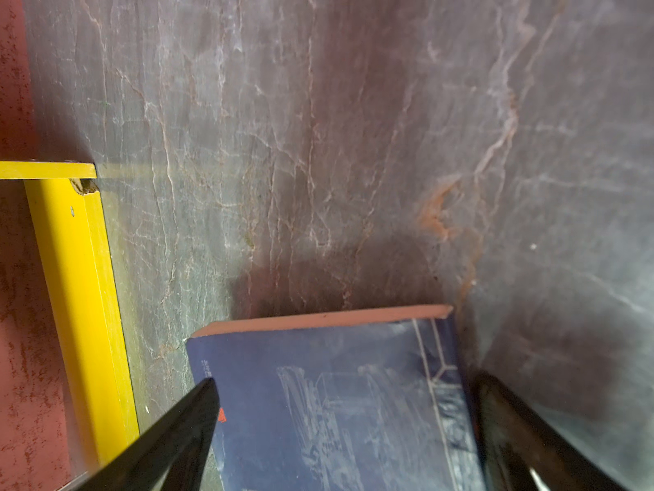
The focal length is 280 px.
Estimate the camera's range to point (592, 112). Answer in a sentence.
From the viewpoint of this photo, point (592, 112) is 6.4 centimetres away.
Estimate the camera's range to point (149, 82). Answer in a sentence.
From the viewpoint of this photo, point (149, 82) is 18.1 centimetres away.
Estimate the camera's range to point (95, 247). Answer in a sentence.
From the viewpoint of this photo, point (95, 247) is 26.7 centimetres away.
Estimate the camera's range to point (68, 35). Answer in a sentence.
From the viewpoint of this photo, point (68, 35) is 23.8 centimetres away.
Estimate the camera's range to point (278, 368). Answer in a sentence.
From the viewpoint of this photo, point (278, 368) is 11.5 centimetres away.
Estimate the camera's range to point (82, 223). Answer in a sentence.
From the viewpoint of this photo, point (82, 223) is 26.8 centimetres away.
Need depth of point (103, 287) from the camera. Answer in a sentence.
The distance from the camera to point (103, 287) is 27.7 centimetres.
